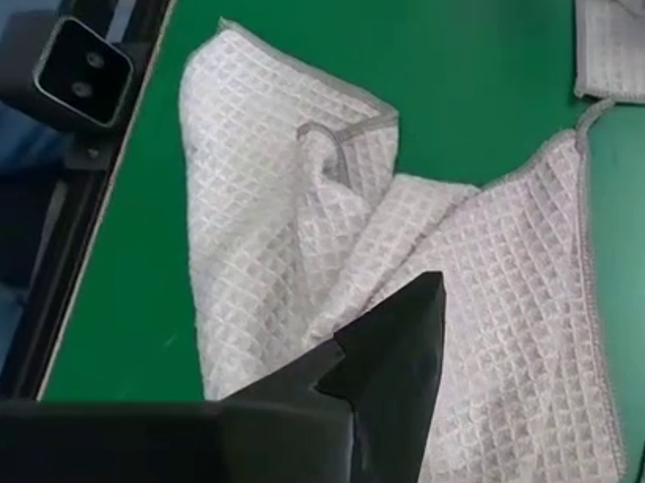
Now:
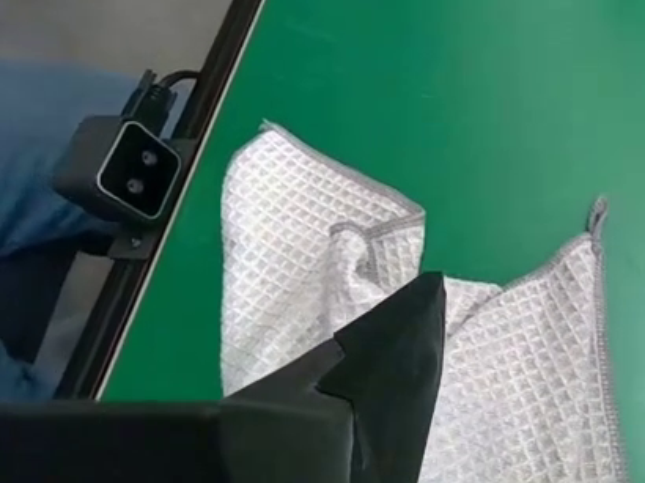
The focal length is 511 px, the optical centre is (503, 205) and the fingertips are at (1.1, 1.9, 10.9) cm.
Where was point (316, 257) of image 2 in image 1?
[286, 163]
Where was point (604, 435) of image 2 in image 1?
[586, 333]
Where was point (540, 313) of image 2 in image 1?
[520, 213]
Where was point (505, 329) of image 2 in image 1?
[483, 230]
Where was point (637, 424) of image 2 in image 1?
[619, 320]
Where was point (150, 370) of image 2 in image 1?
[118, 283]
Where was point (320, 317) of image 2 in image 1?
[290, 222]
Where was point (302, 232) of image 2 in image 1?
[268, 137]
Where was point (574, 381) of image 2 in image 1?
[555, 280]
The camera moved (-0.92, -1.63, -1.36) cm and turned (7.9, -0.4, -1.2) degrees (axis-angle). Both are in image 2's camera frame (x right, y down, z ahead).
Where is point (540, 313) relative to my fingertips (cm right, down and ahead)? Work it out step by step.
Same point in image 1: (520, 213)
Lens distortion: small
With the camera's turn undone = (520, 213) rotated by (-7.9, 0.4, 1.2) degrees = (523, 284)
Parallax in y = 284 - 313 = -29 px
Pixels from centre = 284 - 205 = 79 px
Depth = (focal length * move down - pixels from centre * move ahead) / parallax = (511 * (-1.63) - 79 * (-1.36)) / (-29) = (-832.93 - (-107.44)) / (-29) = -725.49 / (-29) = 25.0 cm
Right of the camera = (x - centre x) * depth / focal length = (540 - 503) * 25.0 / 511 = 1.8 cm
Down from the camera = (y - centre y) * depth / focal length = (313 - 205) * 25.0 / 511 = 5.3 cm
Offset = (right, down, depth) - fingertips = (1.8, 5.3, 25.0) - (1.1, 1.9, 10.9) = (0.7, 3.4, 14.1) cm
Is that point where the fingertips would close? no
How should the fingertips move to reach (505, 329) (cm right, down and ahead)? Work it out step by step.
Same point in image 1: (483, 230)
Lens distortion: small
With the camera's turn undone = (483, 230) rotated by (-7.9, 0.4, 1.2) degrees = (485, 301)
Parallax in y = 301 - 329 = -28 px
Pixels from centre = 301 - 205 = 96 px
Depth = (focal length * move down - pixels from centre * move ahead) / parallax = (511 * (-1.63) - 96 * (-1.36)) / (-28) = (-832.93 - (-130.56)) / (-28) = -702.37 / (-28) = 25.1 cm
Right of the camera = (x - centre x) * depth / focal length = (505 - 503) * 25.1 / 511 = 0.1 cm
Down from the camera = (y - centre y) * depth / focal length = (329 - 205) * 25.1 / 511 = 6.1 cm
Offset = (right, down, depth) - fingertips = (0.1, 6.1, 25.1) - (1.1, 1.9, 10.9) = (-1.0, 4.2, 14.2) cm
Is that point where the fingertips would close? no
